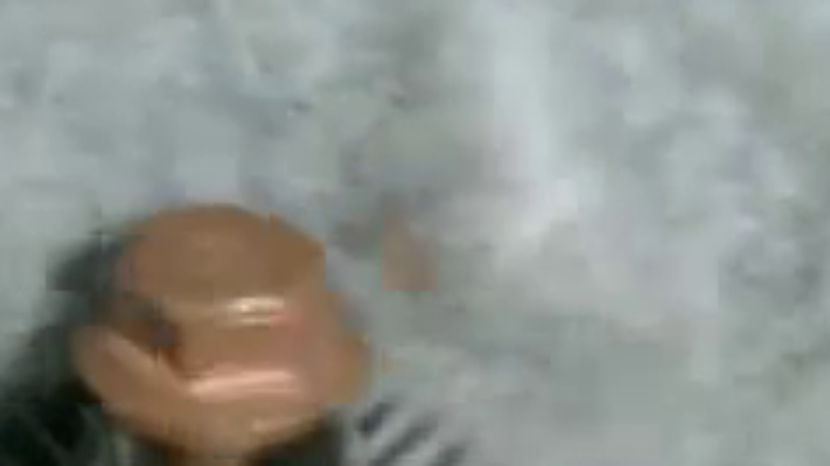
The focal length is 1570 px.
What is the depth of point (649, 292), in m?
0.122
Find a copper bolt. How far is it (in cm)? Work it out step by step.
Position in the image: (222, 331)
Endpoints: (118, 276), (343, 404)
Apparent span = sqrt((343 - 118)^2 + (404 - 276)^2) = 259 px
Real span ≈ 1.9 cm
Distance from the camera = focal length * real span / apparent span = 1570 * 1.9 / 259 = 11.5 cm
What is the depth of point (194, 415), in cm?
11.0
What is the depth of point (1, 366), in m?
0.125
